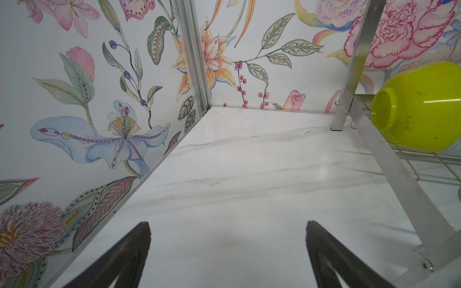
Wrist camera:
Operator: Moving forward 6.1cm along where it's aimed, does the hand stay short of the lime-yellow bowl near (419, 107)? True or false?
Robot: True
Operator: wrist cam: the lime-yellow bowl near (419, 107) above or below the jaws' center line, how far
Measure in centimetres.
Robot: Up: 3.3cm
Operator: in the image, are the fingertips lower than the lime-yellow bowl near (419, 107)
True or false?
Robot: True
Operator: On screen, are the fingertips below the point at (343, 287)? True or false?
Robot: False
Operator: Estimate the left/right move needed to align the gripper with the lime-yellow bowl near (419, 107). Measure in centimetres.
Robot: Right: 23.5cm
